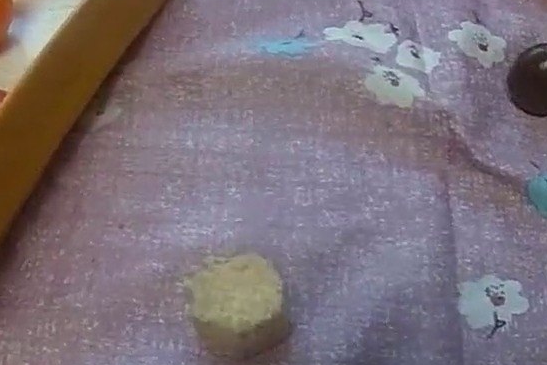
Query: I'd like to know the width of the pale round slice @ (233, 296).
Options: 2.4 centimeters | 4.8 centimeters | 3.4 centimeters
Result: 2.4 centimeters
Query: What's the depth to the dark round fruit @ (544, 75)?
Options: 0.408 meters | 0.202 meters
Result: 0.202 meters
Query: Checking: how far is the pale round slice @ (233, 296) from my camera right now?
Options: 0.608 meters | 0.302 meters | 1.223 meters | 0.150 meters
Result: 0.150 meters
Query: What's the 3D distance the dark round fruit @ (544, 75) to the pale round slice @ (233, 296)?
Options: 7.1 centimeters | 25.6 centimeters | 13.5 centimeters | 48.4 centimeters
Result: 13.5 centimeters
